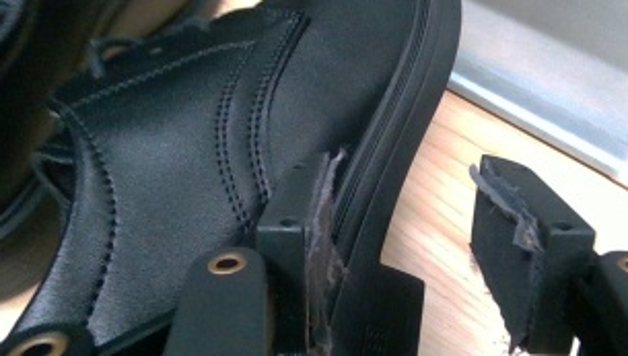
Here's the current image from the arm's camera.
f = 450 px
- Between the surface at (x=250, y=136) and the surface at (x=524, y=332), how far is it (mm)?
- Somewhere around 88 mm.
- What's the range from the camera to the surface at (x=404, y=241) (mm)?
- 204 mm.
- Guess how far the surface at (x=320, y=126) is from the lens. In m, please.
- Roughly 0.138 m.
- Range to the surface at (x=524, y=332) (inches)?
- I'd say 3.0 in.
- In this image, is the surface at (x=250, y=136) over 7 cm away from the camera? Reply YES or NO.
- YES
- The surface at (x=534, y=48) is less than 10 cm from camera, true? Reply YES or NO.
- NO
